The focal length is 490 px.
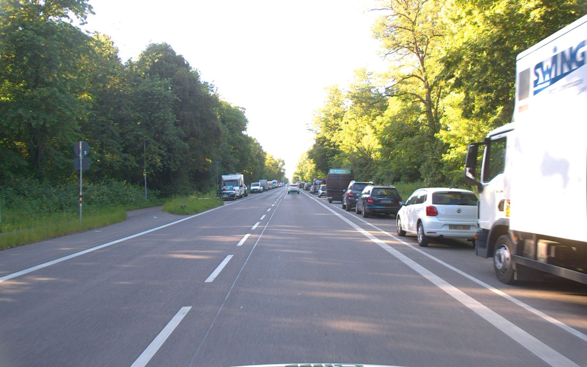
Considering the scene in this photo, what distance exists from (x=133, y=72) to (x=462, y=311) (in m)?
40.8

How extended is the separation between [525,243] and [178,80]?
43622mm

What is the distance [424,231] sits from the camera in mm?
12289

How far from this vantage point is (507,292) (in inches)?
283

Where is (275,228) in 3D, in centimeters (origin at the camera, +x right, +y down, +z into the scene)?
(-76, 154, 1646)

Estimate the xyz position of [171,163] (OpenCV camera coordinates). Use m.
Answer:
(-11.49, -1.49, 44.66)

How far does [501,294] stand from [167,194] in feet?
151

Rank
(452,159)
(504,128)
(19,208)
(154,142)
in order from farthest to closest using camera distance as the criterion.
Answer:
(154,142)
(452,159)
(19,208)
(504,128)

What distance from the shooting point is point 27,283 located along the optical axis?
8.09 metres

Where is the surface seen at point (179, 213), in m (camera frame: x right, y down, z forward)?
(-6.49, 1.71, 26.86)

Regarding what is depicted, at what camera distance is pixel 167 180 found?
50765 mm

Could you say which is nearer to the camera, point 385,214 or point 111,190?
point 385,214

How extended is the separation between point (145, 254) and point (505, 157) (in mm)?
7676

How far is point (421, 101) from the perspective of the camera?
3943cm

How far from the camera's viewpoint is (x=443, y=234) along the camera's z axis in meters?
12.3

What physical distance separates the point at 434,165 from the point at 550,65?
32732 mm

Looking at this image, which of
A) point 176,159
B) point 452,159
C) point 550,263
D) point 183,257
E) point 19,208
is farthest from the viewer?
point 176,159

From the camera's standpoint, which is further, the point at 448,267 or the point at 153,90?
the point at 153,90

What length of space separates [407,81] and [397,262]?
33154 millimetres

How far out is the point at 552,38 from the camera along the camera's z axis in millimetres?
6575

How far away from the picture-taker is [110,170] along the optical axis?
43049 mm

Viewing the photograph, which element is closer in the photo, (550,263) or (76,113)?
(550,263)

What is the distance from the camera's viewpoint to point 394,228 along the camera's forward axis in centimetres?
1754
